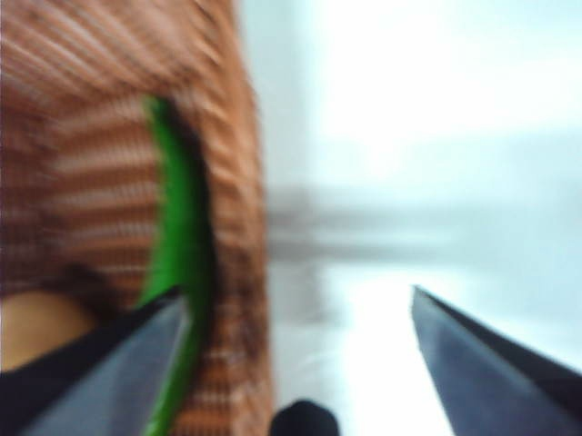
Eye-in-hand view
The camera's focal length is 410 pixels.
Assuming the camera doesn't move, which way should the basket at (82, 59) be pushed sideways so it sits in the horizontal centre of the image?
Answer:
right
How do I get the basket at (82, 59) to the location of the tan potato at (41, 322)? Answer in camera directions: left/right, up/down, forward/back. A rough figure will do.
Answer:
1 cm to the left, then 12 cm down, then 2 cm back
